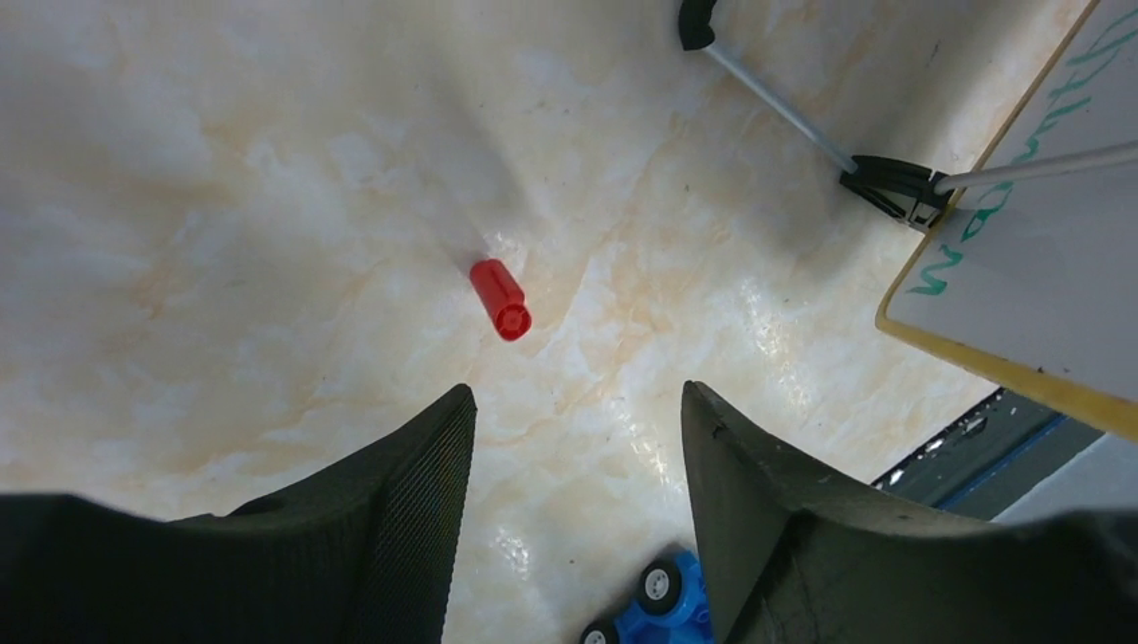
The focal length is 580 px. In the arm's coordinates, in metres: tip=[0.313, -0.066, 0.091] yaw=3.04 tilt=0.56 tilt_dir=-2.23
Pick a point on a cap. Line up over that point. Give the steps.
Cap: pixel (495, 287)
Going straight down, the gripper lands at: (511, 296)
Error right in the image ≈ -0.010 m
Error up in the image ≈ 0.014 m
Image right, in the arm's axes = (cos(yaw), sin(yaw)) = (cos(3.04), sin(3.04)) = (-0.995, 0.101)
Image up, in the arm's axes = (-sin(yaw), cos(yaw)) = (-0.101, -0.995)
Move = error right × image right + error up × image up = -0.010 × (-0.995, 0.101) + 0.014 × (-0.101, -0.995) = (0.009, -0.015) m
Goal = tip + move = (0.313, -0.066) + (0.009, -0.015) = (0.322, -0.081) m
Length of the move = √(0.009² + (-0.015)²) = 0.017 m
Lined up before the move (within 0.02 m)? 0.017 < 0.02, so yes
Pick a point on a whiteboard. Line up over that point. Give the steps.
Whiteboard: pixel (1017, 285)
Going straight down, the gripper lands at: (511, 296)
Error right in the image ≈ 0.126 m
Error up in the image ≈ 0.023 m
Image right, in the arm's axes = (cos(yaw), sin(yaw)) = (cos(3.04), sin(3.04)) = (-0.995, 0.101)
Image up, in the arm's axes = (-sin(yaw), cos(yaw)) = (-0.101, -0.995)
Move = error right × image right + error up × image up = 0.126 × (-0.995, 0.101) + 0.023 × (-0.101, -0.995) = (-0.128, -0.010) m
Goal = tip + move = (0.313, -0.066) + (-0.128, -0.010) = (0.185, -0.076) m
Length of the move = √((-0.128)² + (-0.010)²) = 0.128 m
Lined up before the move (within 0.02 m)? 0.128 ≥ 0.02, so no
